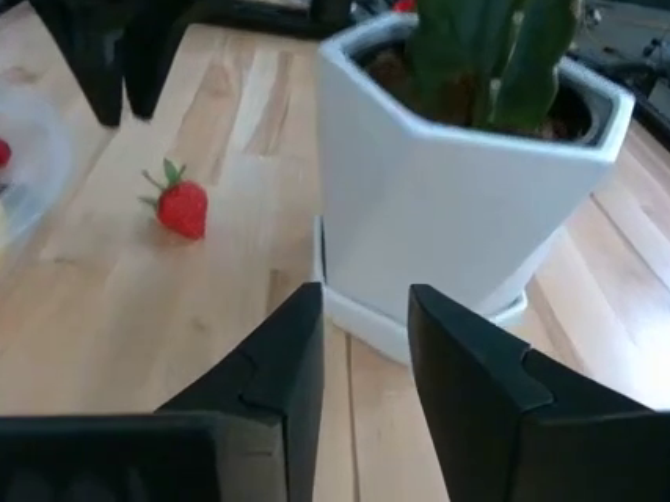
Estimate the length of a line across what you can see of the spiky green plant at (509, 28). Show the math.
Actual size ≈ 6.0 cm
Opposite edges: (419, 18), (572, 36)
Apparent size = √((572 − 419)² + (36 − 18)²) = 154 px
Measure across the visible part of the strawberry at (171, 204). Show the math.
Actual size ≈ 3.1 cm
Opposite edges: (157, 217), (196, 184)
Apparent size = √((196 − 157)² + (217 − 184)²) = 51 px
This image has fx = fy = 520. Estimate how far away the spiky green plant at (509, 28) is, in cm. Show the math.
Distance from the camera = focal length × actual size ÷ apparent size = 520 × 6.0 ÷ 154 = 20.3 cm
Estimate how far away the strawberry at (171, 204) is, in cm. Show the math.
Distance from the camera = focal length × actual size ÷ apparent size = 520 × 3.1 ÷ 51 = 31.6 cm
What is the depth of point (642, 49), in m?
3.710
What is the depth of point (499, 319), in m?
0.265
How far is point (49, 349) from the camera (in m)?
0.241
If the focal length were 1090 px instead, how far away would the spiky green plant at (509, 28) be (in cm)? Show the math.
Distance from the camera = focal length × actual size ÷ apparent size = 1090 × 6.0 ÷ 154 = 42.5 cm
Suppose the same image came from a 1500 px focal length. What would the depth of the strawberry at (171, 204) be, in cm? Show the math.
Distance from the camera = focal length × actual size ÷ apparent size = 1500 × 3.1 ÷ 51 = 91.2 cm
